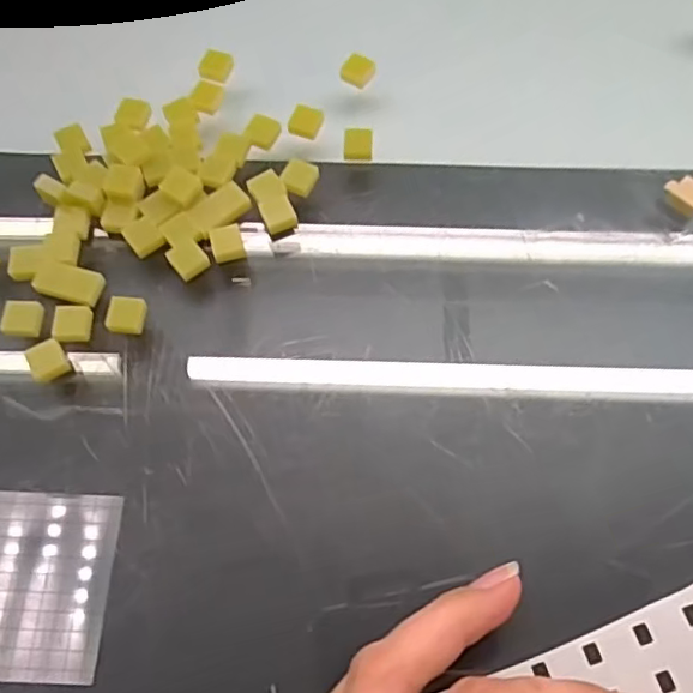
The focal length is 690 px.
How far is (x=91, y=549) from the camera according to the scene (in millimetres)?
2382

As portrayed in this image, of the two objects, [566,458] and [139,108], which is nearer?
[139,108]

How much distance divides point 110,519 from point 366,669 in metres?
2.467

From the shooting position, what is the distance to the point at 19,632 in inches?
91.68

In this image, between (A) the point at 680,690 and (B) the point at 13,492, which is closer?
(A) the point at 680,690

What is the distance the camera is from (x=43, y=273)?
225 mm

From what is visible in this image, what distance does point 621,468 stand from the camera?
799 mm

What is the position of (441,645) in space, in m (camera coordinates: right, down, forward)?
(0.023, 0.071, 0.164)

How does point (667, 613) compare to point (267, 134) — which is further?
point (267, 134)

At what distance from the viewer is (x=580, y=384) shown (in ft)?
2.606

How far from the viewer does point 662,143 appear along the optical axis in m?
0.278

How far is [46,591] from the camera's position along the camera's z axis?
2376 mm

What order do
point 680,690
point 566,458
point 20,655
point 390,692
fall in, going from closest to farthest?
point 390,692 → point 680,690 → point 566,458 → point 20,655

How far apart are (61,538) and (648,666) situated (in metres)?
2.585

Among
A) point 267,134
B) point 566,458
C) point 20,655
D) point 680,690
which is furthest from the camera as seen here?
point 20,655

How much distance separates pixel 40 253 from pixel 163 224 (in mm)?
41

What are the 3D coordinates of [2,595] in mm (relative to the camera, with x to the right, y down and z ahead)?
(-1211, 877, 2449)

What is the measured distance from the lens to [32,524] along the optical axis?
2.426 meters

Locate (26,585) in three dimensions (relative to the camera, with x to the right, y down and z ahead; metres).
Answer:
(-1.089, 0.815, 2.369)

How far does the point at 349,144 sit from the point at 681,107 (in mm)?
137

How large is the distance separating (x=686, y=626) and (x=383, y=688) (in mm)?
87

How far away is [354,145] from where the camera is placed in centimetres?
24.5

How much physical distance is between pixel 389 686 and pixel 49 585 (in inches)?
100.70
